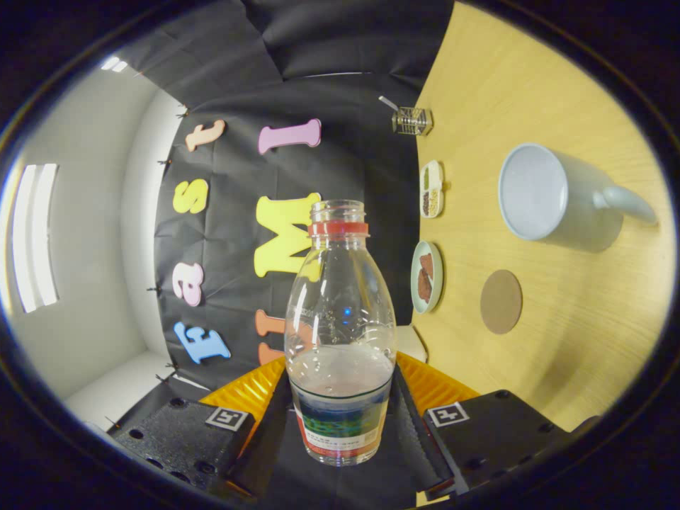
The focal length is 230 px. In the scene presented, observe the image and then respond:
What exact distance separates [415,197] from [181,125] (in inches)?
56.64

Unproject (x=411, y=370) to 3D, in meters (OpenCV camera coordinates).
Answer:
(0.039, 0.071, 0.107)

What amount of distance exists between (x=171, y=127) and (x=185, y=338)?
1.558m

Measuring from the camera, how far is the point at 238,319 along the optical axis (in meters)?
0.949

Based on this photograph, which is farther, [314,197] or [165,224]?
[165,224]

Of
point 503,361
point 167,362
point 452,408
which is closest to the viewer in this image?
point 452,408

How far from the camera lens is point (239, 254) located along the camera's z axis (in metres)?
0.932

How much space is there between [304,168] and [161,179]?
0.954 metres

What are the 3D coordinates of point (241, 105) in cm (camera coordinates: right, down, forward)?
(-50.5, -90.4, 88.7)

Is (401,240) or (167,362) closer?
(401,240)

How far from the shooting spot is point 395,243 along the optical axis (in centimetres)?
79.7

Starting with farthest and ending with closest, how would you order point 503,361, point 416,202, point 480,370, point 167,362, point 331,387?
point 167,362
point 416,202
point 480,370
point 503,361
point 331,387

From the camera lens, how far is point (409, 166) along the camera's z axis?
779 mm

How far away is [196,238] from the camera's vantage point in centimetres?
97.4

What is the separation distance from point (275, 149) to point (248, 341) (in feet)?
3.247

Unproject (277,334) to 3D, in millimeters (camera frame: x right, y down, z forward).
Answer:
(-269, 389, 915)

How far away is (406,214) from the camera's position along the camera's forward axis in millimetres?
786

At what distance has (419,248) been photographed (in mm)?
587

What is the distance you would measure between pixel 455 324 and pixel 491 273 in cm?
17.2

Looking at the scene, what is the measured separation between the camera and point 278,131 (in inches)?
34.13

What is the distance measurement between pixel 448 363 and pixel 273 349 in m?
0.781

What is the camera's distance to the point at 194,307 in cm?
99.7

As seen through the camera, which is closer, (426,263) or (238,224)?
(426,263)
